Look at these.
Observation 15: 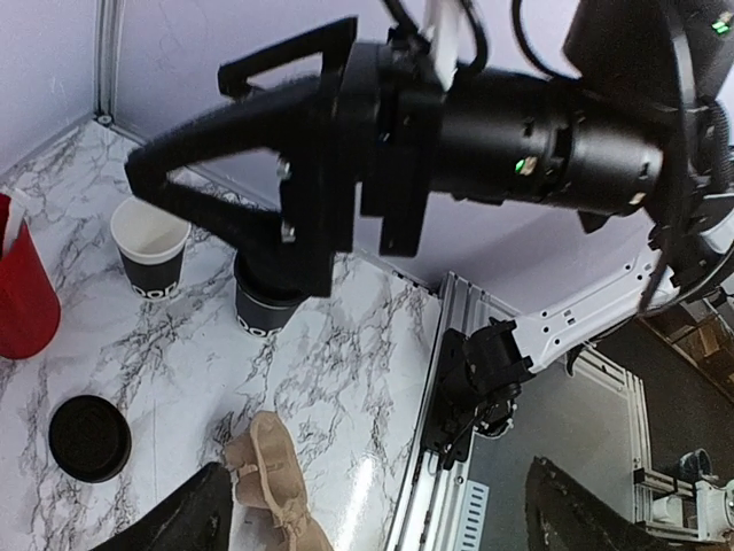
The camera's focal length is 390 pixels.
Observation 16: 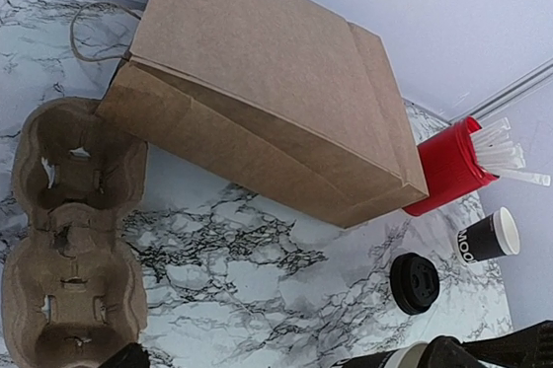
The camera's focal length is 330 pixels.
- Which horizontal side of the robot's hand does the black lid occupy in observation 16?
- right
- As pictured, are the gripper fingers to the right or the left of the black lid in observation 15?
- right
